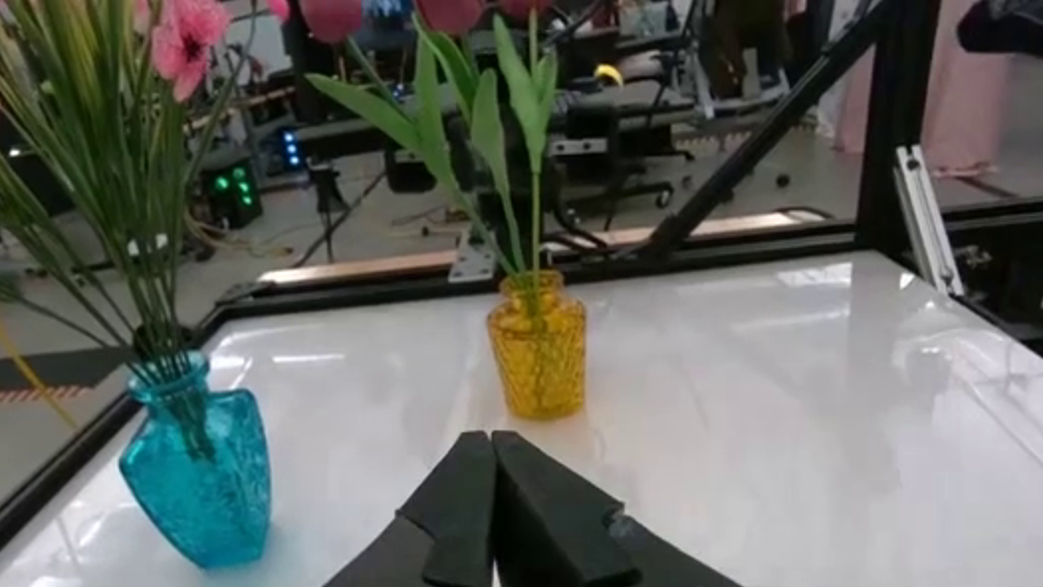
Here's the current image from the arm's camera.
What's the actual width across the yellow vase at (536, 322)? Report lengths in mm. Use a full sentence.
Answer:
The yellow vase at (536, 322) measures 66 millimeters across.
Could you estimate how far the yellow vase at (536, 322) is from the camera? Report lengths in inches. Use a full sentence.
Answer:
The distance between the lens and the yellow vase at (536, 322) is 18.3 inches.
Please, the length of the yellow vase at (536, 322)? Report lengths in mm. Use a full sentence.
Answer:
In real life, the yellow vase at (536, 322) is about 103 millimeters long.
